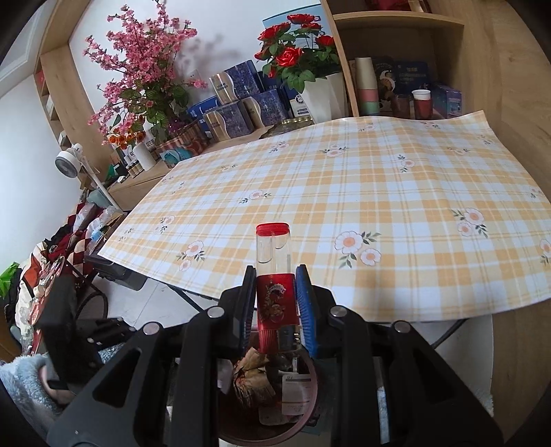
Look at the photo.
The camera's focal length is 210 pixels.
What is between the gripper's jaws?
A clear container with a red cap and a red lower part is between the jaws.
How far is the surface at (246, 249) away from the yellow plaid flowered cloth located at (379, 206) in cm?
approx. 21.8 cm
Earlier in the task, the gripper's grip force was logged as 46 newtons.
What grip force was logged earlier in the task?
The logged grip force was 46 newtons.
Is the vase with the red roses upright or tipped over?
The vase is standing upright.
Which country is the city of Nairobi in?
Nairobi is in Kenya.
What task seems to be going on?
Moving a container at a table
